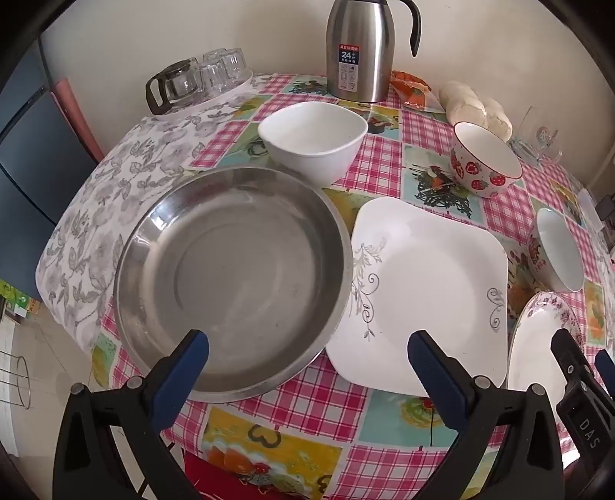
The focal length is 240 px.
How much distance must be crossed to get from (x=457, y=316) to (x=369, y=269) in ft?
0.31

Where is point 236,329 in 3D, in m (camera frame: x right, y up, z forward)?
(-0.060, -0.056, 0.192)

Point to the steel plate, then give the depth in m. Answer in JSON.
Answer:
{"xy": [231, 269], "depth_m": 0.218}

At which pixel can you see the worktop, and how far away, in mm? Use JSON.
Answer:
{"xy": [315, 392], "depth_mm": 165}

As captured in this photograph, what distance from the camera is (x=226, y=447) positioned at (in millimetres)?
145

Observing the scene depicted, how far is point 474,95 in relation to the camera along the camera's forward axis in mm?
274

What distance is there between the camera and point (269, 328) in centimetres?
19.2

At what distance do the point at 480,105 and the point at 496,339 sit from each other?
1.287 feet

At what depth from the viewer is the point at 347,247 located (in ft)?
0.61

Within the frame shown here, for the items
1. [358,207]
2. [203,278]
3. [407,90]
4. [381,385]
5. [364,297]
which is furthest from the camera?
[407,90]

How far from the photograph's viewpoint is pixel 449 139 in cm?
30.2

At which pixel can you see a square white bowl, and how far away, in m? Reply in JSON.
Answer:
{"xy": [313, 142], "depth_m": 0.287}

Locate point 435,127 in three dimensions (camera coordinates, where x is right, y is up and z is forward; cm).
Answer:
(22.5, 24.0, 31.6)

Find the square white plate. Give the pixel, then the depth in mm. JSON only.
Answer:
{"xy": [427, 285], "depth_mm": 196}

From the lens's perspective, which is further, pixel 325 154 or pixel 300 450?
pixel 325 154

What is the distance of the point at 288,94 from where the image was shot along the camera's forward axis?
38.0 cm

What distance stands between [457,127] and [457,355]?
0.913ft

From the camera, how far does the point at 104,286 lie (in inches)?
8.57

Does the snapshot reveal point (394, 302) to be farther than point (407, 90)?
No

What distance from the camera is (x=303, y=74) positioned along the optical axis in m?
0.43

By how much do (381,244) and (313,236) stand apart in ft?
0.21
